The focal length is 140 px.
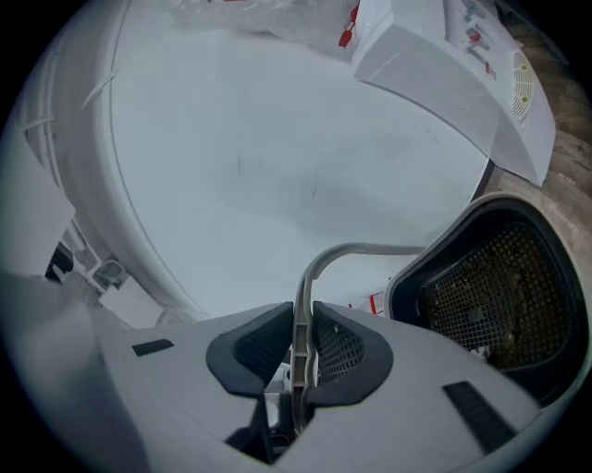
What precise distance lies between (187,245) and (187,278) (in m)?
0.51

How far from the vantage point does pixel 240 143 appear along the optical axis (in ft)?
1.35

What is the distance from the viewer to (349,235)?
60.5 cm

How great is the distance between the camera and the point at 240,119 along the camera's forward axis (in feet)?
1.18

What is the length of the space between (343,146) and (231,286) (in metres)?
1.11

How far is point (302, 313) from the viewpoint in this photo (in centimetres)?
10.2

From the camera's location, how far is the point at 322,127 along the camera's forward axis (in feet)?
1.21

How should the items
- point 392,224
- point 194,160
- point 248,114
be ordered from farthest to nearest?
point 392,224, point 194,160, point 248,114

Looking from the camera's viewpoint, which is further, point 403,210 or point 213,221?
point 213,221

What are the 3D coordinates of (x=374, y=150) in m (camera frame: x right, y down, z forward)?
(0.247, -0.283, 0.393)

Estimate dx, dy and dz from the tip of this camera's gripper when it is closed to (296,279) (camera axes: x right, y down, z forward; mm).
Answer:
(-13, 216, 718)

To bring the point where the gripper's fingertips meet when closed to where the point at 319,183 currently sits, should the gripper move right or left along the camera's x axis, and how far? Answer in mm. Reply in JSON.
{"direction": "right", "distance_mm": 78}

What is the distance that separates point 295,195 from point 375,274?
62.8 centimetres

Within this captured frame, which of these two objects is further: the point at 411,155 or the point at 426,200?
the point at 426,200

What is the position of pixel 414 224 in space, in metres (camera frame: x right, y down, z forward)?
(0.529, -0.051, 0.538)

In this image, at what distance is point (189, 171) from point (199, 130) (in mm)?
178

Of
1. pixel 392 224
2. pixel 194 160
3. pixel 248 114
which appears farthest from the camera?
pixel 392 224

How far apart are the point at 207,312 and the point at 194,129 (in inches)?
77.65

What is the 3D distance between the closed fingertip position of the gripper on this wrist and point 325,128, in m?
0.47

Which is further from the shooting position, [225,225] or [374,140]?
[225,225]

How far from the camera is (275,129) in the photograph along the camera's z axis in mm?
382

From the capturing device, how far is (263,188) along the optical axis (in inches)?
20.02

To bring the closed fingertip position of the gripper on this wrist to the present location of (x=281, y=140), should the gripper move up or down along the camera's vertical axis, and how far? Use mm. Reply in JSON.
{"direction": "up", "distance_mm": 359}

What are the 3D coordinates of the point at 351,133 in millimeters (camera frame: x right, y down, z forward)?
(162, -322, 371)

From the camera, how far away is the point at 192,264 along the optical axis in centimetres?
87.5

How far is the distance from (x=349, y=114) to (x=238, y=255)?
80.9cm

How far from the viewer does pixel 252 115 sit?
0.35 metres
